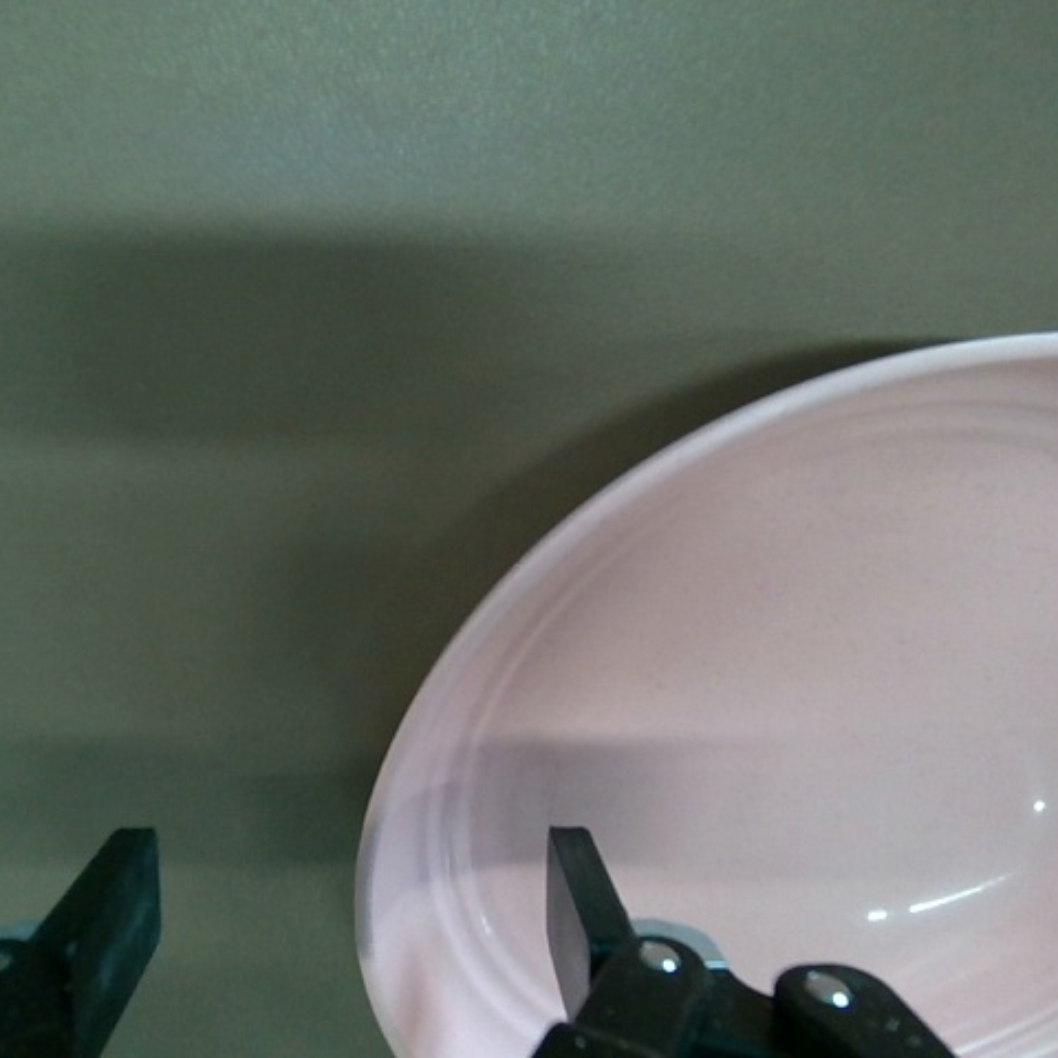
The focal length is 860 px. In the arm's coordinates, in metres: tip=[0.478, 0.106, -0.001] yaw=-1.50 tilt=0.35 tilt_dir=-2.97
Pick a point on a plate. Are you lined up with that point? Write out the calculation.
Plate: at (799, 662)
Going straight down, the gripper lands at: (352, 861)
Error right in the picture ≈ 0.084 m
Error up in the picture ≈ 0.037 m
Picture right, in the arm's axes = (cos(yaw), sin(yaw)) = (cos(-1.50), sin(-1.50)) = (0.071, -0.997)
Picture up, in the arm's axes = (-sin(yaw), cos(yaw)) = (0.997, 0.071)
Move = error right × picture right + error up × picture up = 0.084 × (0.071, -0.997) + 0.037 × (0.997, 0.071) = (0.043, -0.081) m
New position = tip + move = (0.478, 0.106) + (0.043, -0.081) = (0.521, 0.025) m
Distance to move = √(0.043² + (-0.081)²) = 0.092 m
Lined up (within 0.02 m)? 0.092 ≥ 0.02, so no
